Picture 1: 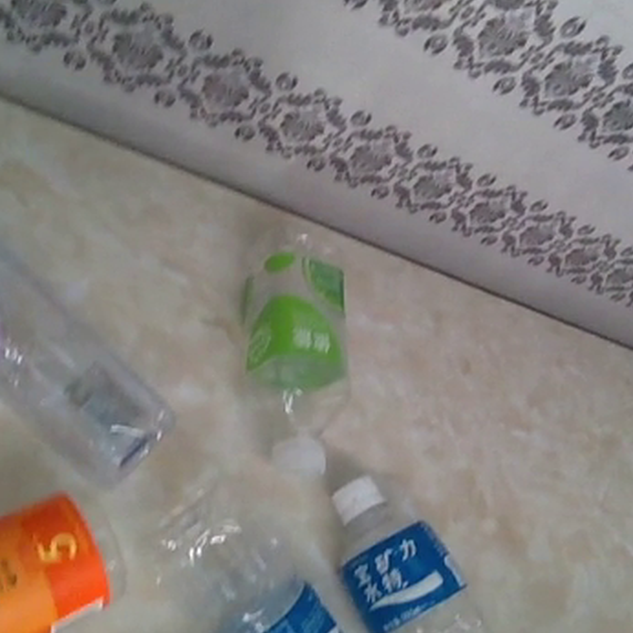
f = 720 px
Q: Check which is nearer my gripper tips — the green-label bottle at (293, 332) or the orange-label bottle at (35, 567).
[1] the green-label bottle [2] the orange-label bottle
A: [2] the orange-label bottle
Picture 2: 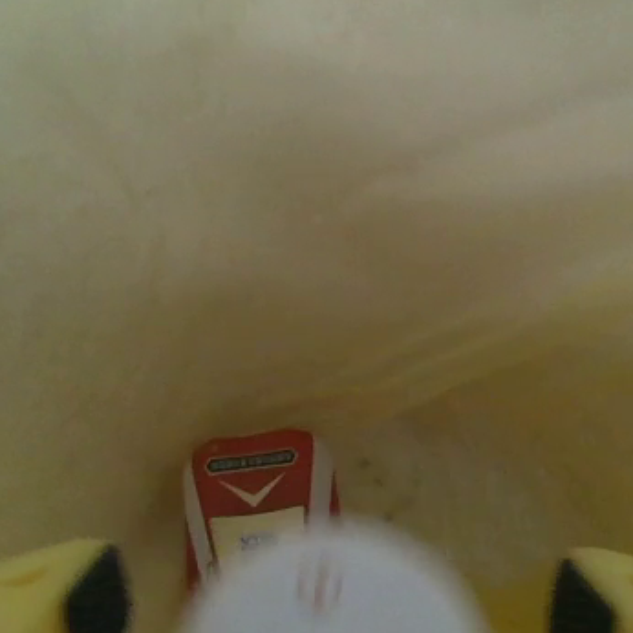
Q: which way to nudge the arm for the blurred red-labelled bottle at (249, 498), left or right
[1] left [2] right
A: [1] left
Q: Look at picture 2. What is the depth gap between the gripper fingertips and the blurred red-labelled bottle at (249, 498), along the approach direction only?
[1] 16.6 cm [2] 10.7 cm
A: [1] 16.6 cm
